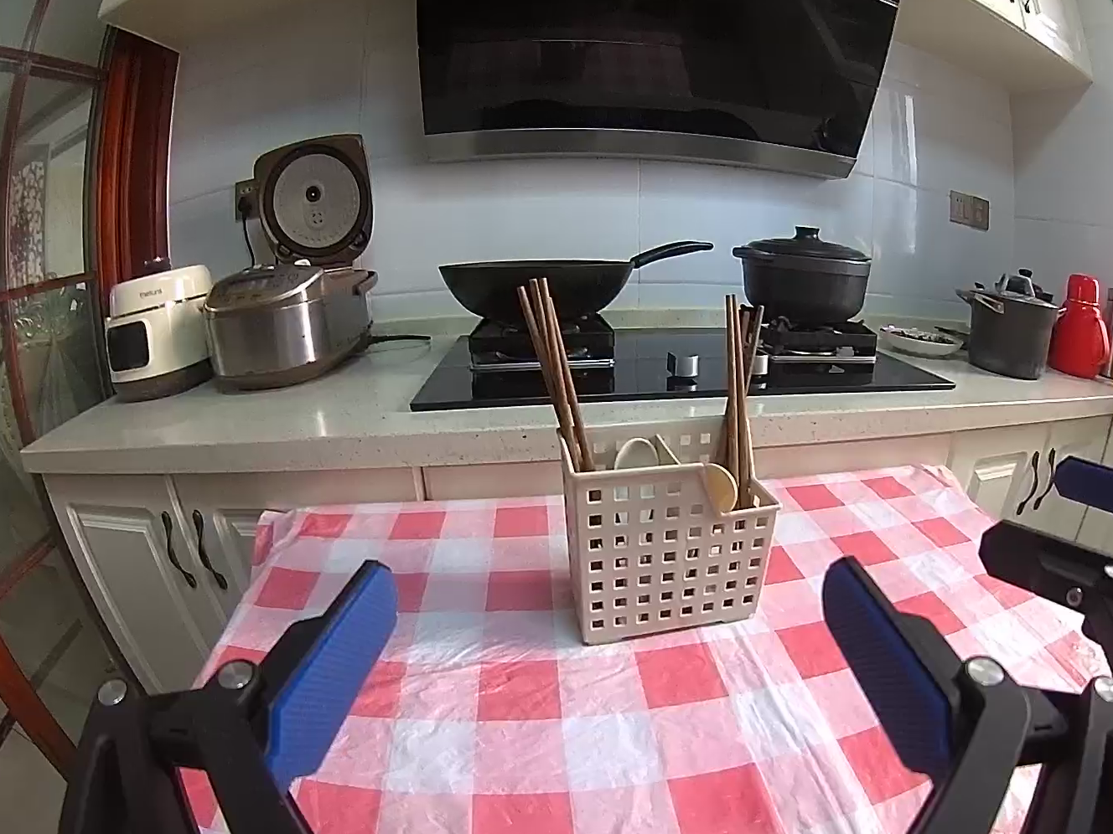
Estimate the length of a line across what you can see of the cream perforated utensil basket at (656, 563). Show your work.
Real size: about 16.1 cm
Edge pixels: (664, 422), (681, 627)
Size in pixels = sqrt((681 - 664)^2 + (627 - 422)^2) = 206 px
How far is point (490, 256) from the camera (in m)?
1.045
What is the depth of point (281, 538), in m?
0.479
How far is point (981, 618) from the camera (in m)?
0.349
